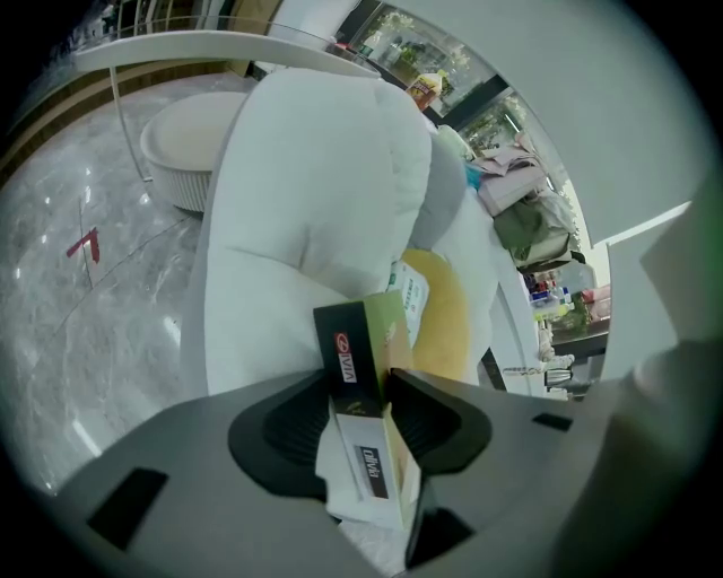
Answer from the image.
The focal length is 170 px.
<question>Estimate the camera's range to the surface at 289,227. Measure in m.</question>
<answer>0.101 m</answer>
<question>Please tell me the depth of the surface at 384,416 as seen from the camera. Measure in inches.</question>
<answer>3.3 in</answer>
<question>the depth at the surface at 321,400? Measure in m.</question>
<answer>0.085 m</answer>
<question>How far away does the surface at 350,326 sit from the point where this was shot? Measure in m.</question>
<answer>0.086 m</answer>
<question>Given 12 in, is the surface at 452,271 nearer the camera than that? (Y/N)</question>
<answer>N</answer>
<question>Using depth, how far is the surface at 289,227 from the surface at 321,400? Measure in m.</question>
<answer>0.106 m</answer>
